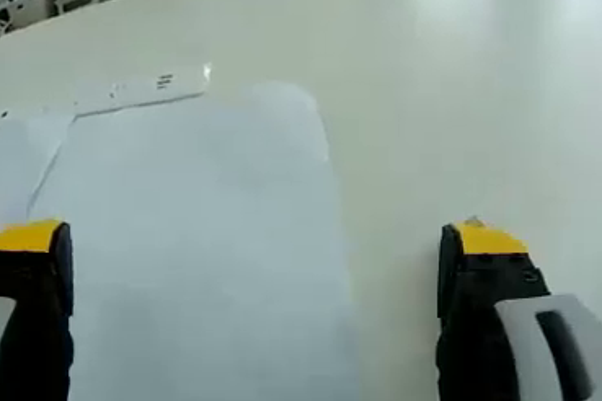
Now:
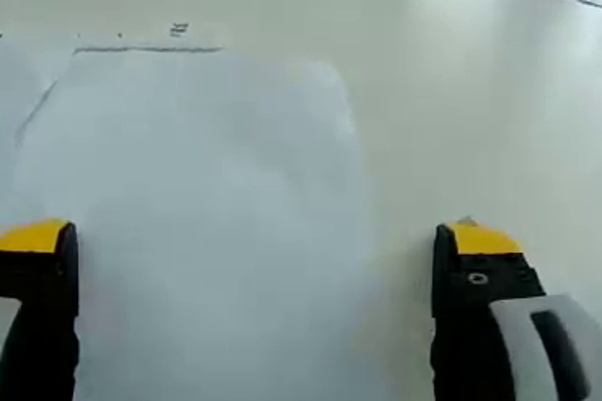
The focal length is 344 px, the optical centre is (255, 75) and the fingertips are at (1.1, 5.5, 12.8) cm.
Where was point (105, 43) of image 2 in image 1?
[100, 105]
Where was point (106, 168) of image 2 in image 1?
[110, 218]
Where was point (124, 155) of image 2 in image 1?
[125, 204]
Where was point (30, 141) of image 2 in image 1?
[40, 207]
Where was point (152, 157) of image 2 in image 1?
[148, 201]
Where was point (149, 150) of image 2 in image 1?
[145, 196]
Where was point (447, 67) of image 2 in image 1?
[434, 62]
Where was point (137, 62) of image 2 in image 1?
[130, 118]
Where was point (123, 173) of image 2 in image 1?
[124, 220]
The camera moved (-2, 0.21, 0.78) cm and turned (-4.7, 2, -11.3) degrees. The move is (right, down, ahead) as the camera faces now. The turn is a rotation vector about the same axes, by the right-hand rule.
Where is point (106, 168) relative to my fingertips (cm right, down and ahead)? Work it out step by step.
Match in image 1: (110, 218)
Lens distortion: too large to triangulate
Depth ≈ 14.4 cm
Right of the camera ≈ -6.9 cm
Down from the camera ≈ 4.3 cm
Offset = (right, down, depth) − fingertips = (-6.9, 4.3, 14.4) − (1.1, 5.5, 12.8) = (-8.0, -1.2, 1.6) cm
Between the fingers? no
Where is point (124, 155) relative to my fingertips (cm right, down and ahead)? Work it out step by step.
Match in image 1: (125, 204)
Lens distortion: too large to triangulate
Depth ≈ 15.2 cm
Right of the camera ≈ -6.2 cm
Down from the camera ≈ 3.8 cm
Offset = (right, down, depth) − fingertips = (-6.2, 3.8, 15.2) − (1.1, 5.5, 12.8) = (-7.3, -1.7, 2.4) cm
Between the fingers? no
